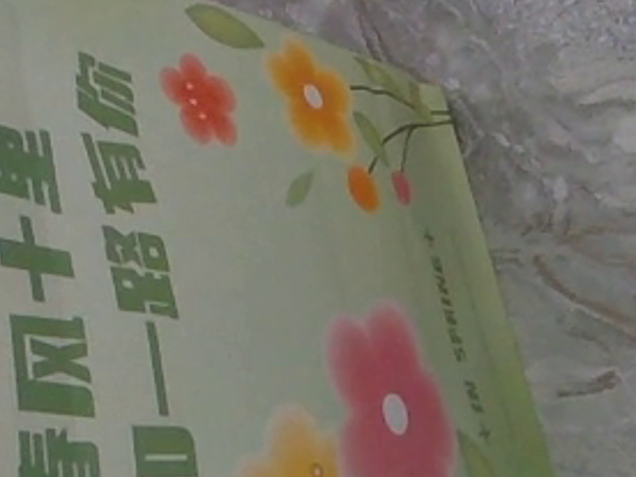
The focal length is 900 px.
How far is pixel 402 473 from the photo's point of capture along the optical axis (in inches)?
10.41

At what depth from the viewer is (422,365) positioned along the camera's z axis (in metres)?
0.293

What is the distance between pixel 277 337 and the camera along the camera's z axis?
0.786 feet

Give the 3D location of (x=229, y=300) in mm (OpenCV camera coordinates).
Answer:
(-23, 15, 229)

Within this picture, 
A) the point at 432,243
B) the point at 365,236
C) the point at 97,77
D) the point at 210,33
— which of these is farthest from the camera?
the point at 432,243

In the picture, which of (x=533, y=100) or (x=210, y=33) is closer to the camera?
(x=210, y=33)

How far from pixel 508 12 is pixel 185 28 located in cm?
15.6

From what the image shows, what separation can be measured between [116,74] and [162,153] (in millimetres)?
23

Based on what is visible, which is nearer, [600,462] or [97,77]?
[97,77]

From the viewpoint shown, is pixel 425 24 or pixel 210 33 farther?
pixel 425 24

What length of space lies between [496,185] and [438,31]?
0.072 meters

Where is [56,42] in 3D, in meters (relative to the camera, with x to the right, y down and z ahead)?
(-0.064, -0.048, 0.214)

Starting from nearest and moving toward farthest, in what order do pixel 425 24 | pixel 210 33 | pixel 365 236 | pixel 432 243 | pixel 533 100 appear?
pixel 210 33, pixel 365 236, pixel 432 243, pixel 533 100, pixel 425 24

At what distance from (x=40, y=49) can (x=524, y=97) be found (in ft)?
0.675

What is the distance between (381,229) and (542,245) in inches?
3.02

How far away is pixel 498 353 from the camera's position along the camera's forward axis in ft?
1.108

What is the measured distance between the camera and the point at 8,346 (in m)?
0.174

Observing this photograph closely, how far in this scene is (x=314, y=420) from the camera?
0.789 ft

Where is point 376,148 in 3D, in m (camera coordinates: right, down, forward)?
(0.020, -0.032, 0.319)

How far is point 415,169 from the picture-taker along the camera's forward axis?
1.112ft

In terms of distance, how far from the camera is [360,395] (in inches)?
10.24

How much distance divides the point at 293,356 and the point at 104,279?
2.48 inches

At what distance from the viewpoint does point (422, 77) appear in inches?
15.08
